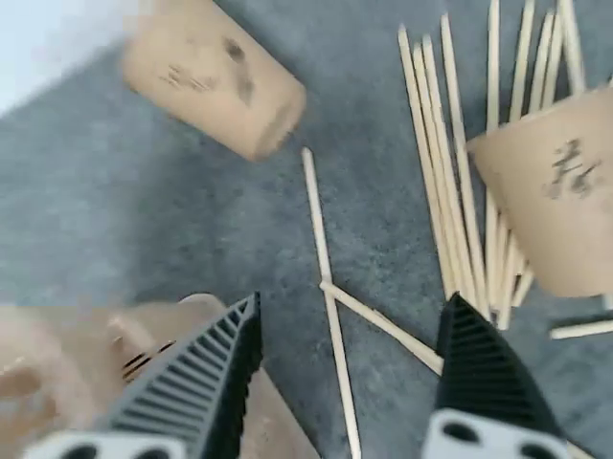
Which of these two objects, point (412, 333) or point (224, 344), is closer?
point (224, 344)

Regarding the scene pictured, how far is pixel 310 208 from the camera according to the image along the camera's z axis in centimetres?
25.1

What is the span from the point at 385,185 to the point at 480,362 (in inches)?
6.33

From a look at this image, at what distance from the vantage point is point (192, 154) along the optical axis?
0.27 metres

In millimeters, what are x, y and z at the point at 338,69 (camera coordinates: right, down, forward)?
(24, -89, 249)

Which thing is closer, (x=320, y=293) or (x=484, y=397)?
(x=484, y=397)

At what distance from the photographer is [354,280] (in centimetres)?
24.6

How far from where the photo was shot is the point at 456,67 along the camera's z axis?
242 millimetres

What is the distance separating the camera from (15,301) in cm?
28.2

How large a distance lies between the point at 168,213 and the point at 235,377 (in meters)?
0.18

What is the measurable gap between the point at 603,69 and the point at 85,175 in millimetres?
305

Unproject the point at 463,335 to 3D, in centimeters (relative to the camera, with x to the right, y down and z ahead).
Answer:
(3.9, 2.6, 10.2)

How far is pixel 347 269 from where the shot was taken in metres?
0.25

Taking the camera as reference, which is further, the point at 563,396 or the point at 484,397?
the point at 563,396

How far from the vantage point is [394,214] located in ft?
0.80

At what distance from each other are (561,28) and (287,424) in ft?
0.86

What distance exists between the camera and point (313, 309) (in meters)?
0.25
